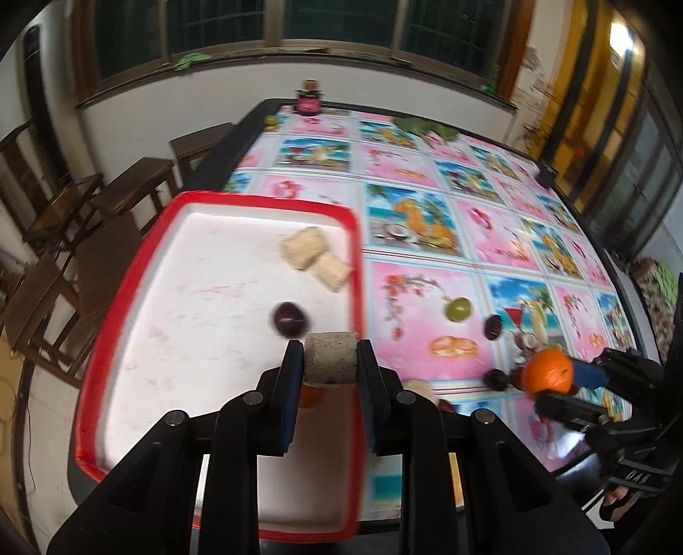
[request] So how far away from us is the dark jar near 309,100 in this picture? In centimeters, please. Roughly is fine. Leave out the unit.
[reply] 51
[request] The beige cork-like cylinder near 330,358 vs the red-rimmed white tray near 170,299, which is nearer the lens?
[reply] beige cork-like cylinder
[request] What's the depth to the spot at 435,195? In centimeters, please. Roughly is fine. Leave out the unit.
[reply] 37
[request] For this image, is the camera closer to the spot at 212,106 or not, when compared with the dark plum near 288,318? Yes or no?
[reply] No.
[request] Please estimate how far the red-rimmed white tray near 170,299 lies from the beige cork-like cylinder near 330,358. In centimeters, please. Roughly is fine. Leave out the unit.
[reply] 18
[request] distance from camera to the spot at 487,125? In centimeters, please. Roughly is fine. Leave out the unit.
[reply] 115
